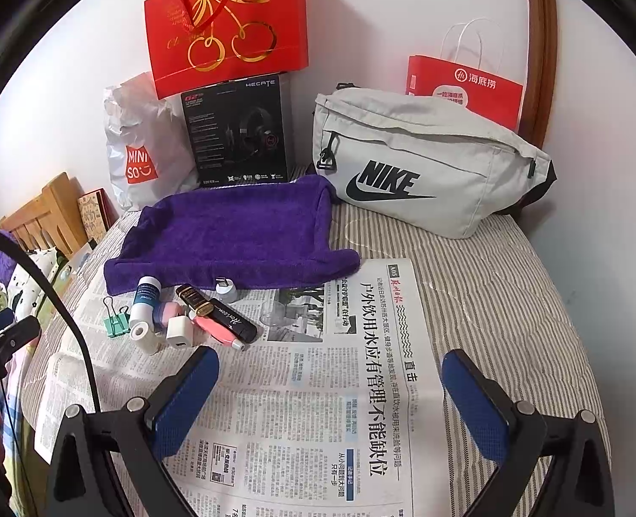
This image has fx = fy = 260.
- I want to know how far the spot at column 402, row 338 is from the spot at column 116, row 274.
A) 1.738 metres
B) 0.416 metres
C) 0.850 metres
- B) 0.416 metres
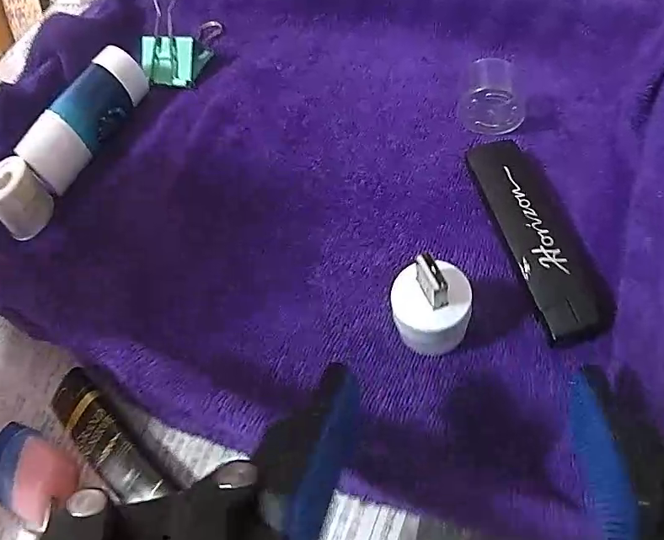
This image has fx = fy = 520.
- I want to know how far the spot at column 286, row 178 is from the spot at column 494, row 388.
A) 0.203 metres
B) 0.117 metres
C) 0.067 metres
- B) 0.117 metres
